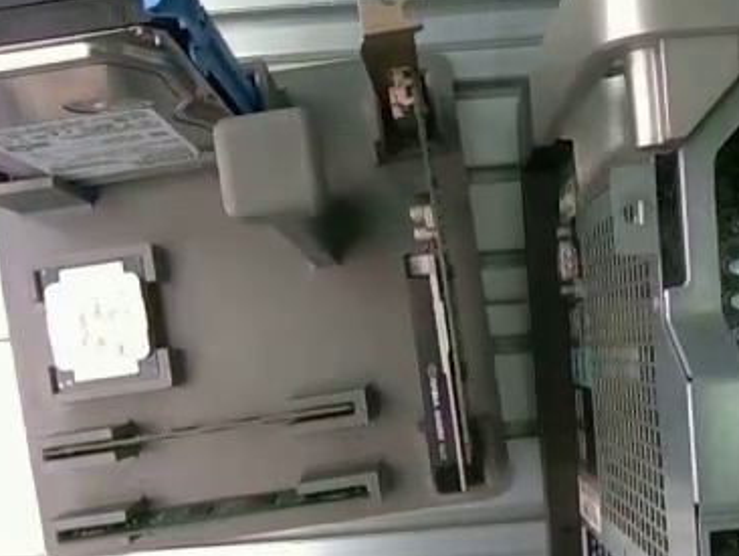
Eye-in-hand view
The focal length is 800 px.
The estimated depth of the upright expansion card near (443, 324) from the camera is 11 in.
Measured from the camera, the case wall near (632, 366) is 10 in away.
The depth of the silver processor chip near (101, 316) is 14 in.
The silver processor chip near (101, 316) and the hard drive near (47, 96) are 5 in apart.
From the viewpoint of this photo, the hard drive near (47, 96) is 10 in away.
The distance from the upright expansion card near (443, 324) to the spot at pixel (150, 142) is 5 in.
